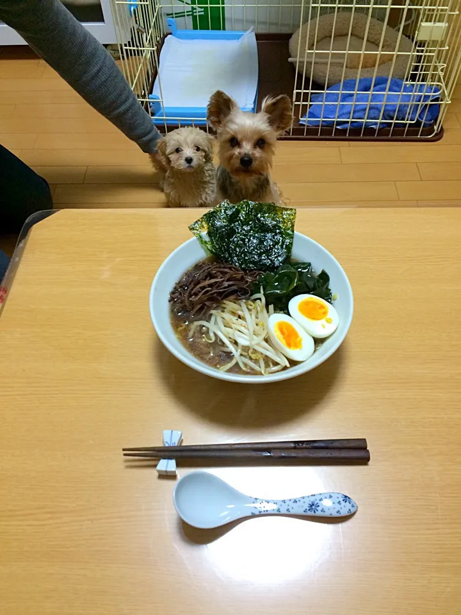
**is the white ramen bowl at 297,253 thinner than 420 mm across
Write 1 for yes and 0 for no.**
1

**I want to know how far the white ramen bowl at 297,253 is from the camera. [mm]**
Approx. 758 mm.

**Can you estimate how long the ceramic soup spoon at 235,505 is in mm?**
Approx. 179 mm.

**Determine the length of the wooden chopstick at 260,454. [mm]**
Approx. 251 mm.

